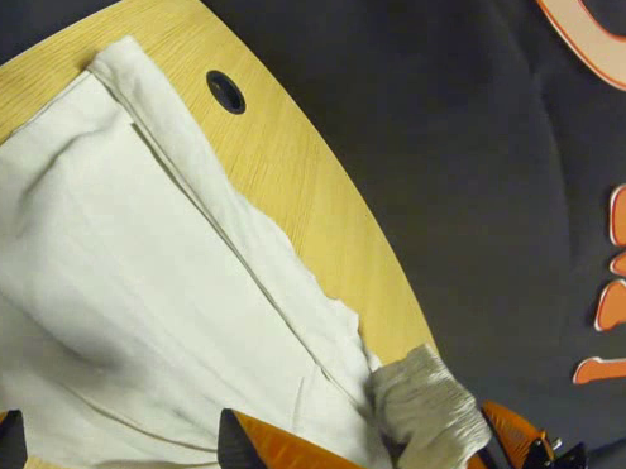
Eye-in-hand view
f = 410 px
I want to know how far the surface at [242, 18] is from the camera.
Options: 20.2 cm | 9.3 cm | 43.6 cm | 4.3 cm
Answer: 43.6 cm
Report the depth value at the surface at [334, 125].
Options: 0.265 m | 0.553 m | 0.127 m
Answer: 0.553 m
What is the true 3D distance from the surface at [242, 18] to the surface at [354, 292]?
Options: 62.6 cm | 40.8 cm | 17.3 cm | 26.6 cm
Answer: 40.8 cm
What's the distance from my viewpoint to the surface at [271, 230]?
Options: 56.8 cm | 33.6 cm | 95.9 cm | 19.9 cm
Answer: 33.6 cm
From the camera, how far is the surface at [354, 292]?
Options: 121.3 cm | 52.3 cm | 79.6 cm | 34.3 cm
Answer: 52.3 cm
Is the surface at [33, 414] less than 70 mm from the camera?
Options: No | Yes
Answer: No
